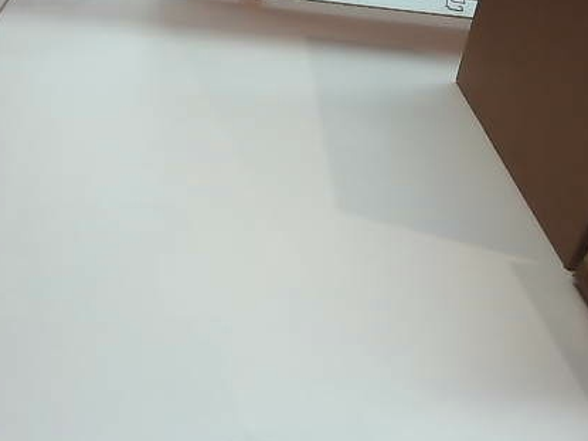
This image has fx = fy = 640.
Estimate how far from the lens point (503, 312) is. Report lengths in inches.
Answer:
It's 12.4 inches away.
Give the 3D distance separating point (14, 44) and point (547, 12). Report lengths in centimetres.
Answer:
Somewhere around 36.1 centimetres.
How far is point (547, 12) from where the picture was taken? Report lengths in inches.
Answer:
It's 15.0 inches away.
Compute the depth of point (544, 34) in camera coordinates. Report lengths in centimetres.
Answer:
About 38.5 centimetres from the camera.
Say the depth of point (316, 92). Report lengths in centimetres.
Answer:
47.8 centimetres or so.
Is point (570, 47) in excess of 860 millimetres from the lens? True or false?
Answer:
false
